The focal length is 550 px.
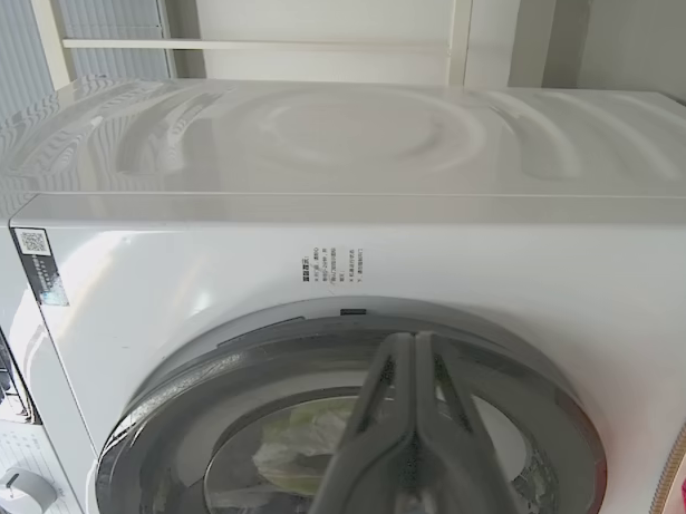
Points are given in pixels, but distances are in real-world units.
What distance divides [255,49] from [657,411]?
3.153 ft

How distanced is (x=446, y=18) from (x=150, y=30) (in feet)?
1.92

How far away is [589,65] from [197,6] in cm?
75.8

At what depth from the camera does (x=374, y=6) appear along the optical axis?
107.2cm

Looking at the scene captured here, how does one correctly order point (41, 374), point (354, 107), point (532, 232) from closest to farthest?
point (532, 232)
point (41, 374)
point (354, 107)

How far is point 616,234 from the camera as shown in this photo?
0.37 meters

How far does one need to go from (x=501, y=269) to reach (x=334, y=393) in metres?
0.17

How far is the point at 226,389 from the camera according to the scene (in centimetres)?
42.4

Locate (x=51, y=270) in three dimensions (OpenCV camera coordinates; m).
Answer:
(-0.207, 0.010, 0.408)

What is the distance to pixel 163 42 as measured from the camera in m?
1.09

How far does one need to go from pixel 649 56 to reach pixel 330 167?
22.47 inches

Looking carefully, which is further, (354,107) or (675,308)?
(354,107)

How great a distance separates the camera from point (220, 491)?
1.779 feet

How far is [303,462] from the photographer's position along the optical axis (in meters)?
0.54

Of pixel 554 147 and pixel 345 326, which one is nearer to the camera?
pixel 345 326

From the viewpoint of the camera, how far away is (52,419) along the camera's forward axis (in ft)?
1.62

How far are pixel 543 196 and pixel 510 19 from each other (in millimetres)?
835

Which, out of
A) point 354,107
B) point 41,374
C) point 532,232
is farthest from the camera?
point 354,107

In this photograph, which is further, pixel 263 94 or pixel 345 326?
pixel 263 94

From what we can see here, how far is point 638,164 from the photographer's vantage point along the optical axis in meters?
0.47

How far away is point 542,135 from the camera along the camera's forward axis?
0.53m

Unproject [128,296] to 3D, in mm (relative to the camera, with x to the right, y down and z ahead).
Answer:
(-156, 29, 416)

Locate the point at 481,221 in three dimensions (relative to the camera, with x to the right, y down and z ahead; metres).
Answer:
(0.100, -0.025, 0.385)
